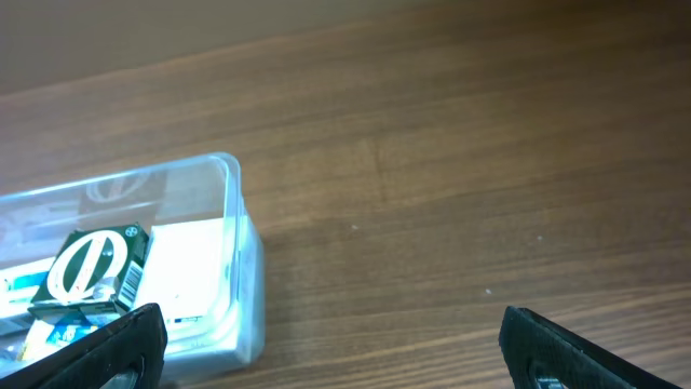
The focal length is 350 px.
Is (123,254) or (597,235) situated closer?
(123,254)

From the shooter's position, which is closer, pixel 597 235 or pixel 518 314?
pixel 518 314

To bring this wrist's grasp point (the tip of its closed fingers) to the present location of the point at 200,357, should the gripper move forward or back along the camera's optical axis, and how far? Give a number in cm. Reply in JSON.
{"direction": "forward", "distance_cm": 12.4}

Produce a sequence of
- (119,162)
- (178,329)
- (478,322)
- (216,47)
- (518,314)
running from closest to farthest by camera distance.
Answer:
(518,314)
(178,329)
(478,322)
(119,162)
(216,47)

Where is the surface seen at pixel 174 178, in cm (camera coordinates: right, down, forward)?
(-12.2, -1.0, 25.3)

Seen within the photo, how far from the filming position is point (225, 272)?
211mm

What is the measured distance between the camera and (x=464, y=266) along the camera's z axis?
279mm

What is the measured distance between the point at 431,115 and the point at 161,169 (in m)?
0.288

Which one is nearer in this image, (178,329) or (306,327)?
(178,329)

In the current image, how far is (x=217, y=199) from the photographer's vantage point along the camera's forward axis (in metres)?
0.269

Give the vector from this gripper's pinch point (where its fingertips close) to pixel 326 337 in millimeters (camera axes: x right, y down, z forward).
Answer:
(-11, 71, 162)

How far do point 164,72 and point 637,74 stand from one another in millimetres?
642

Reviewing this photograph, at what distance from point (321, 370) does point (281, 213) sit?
146 millimetres

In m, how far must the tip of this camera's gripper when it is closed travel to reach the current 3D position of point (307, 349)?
0.179

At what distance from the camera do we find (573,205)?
30.2 cm

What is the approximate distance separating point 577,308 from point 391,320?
0.436ft

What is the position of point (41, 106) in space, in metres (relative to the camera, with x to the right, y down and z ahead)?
(-0.458, -0.132, 0.529)

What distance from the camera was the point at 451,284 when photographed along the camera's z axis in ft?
0.889

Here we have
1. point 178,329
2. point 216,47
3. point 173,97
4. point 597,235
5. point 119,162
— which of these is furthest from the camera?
point 216,47

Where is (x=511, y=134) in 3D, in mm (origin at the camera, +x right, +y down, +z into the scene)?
(178, -62, 367)

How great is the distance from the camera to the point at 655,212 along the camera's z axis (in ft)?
0.949

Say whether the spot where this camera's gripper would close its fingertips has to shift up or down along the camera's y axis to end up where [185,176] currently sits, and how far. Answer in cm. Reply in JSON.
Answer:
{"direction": "up", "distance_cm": 4.7}

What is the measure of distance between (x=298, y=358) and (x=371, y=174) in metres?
0.183

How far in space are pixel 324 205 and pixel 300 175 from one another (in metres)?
0.050

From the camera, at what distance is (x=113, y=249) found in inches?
10.20

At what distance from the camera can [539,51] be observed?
0.460 m

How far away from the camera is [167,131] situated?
17.55 inches
